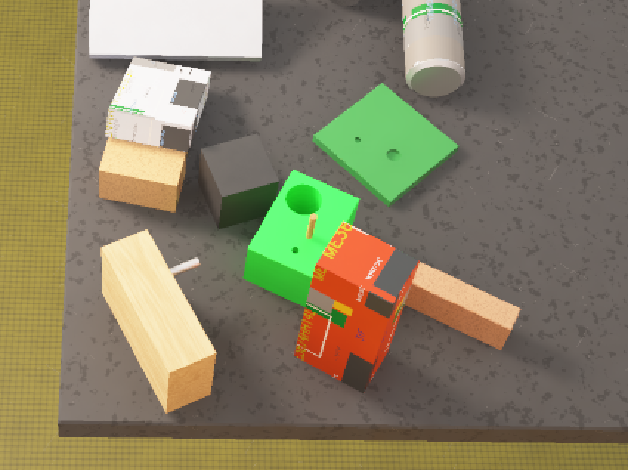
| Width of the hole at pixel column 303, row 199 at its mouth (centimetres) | 3.1 |
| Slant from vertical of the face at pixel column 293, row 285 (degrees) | 0 |
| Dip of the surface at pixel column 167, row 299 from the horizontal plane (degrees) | 0 |
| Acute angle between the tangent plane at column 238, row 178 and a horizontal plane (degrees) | 0 |
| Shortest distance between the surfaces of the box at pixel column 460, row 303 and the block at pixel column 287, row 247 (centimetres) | 5.1 |
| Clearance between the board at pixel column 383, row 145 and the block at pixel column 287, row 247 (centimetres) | 4.2 |
